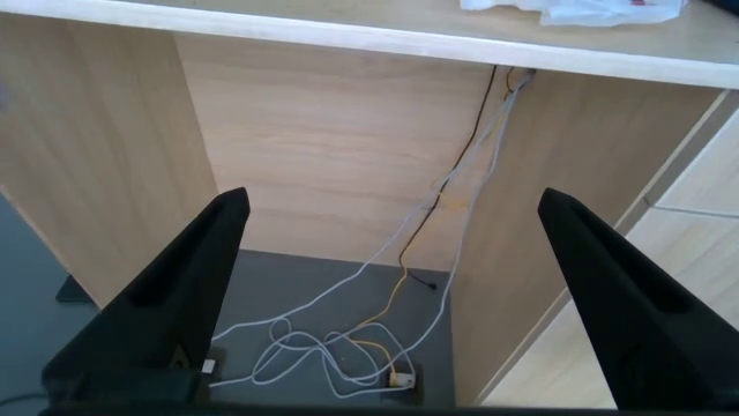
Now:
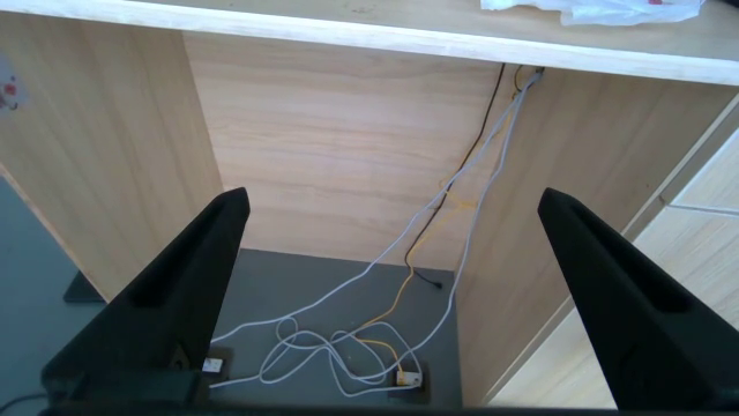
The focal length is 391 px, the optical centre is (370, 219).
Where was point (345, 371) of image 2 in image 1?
[338, 372]
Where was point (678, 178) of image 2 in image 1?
[662, 179]
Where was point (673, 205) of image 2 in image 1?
[658, 206]
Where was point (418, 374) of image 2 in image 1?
[411, 376]
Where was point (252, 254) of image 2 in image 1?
[248, 255]
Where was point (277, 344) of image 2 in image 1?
[270, 345]
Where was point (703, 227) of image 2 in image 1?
[688, 228]
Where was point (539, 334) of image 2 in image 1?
[529, 335]
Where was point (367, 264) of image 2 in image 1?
[361, 264]
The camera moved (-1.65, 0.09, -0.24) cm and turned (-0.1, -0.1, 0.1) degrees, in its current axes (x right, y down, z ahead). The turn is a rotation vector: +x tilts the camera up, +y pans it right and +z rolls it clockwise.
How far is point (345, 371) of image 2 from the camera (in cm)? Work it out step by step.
In image 1: (338, 372)
Lens distortion: small
With the camera's turn undone = (338, 372) rotated by (0.1, 0.1, -0.1) degrees = (339, 371)
Shift in x = 339 - 345 = -6 px, too small to triangulate
Estimated depth: about 114.5 cm
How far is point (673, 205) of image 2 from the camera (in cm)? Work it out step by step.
In image 1: (658, 206)
Lens distortion: small
With the camera's turn undone = (658, 206) rotated by (0.1, 0.1, -0.1) degrees = (659, 205)
Shift in x = 659 - 673 = -14 px
Pixels from centre = 659 - 370 = 289 px
Depth = (focal length * move right - pixels from centre * move ahead) / shift = (391 * (-1.65) - 289 * (-0.24)) / (-14) = (-645.15 - (-69.36)) / (-14) = -575.79 / (-14) = 41.1 cm
